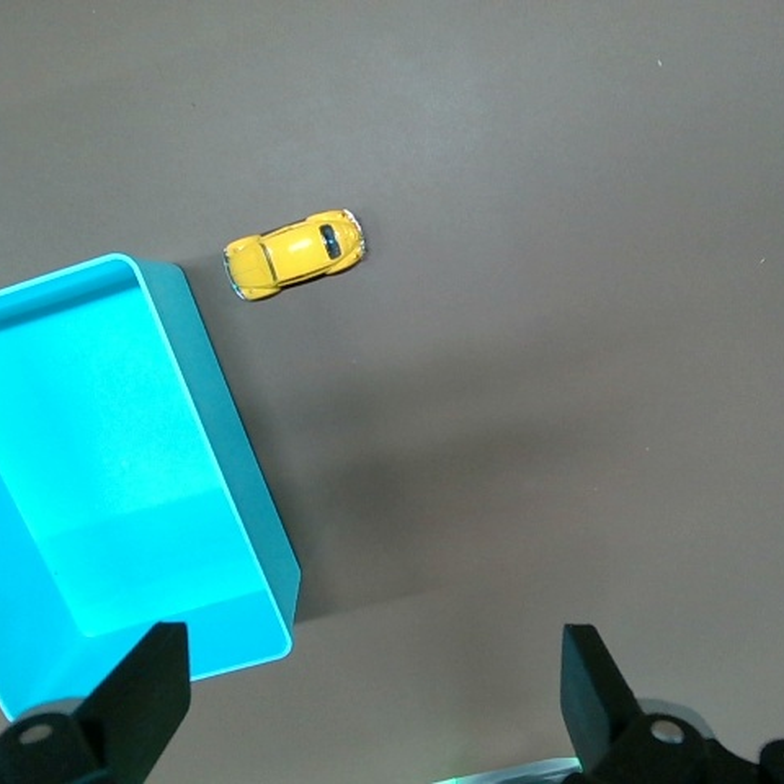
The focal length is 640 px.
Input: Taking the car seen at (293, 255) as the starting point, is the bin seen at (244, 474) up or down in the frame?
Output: Down.
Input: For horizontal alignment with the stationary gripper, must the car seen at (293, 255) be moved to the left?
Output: Nope.
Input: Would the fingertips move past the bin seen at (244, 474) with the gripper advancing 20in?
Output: Yep.
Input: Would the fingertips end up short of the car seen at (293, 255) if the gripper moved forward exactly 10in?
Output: Yep.
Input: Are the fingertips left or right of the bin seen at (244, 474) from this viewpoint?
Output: Right.
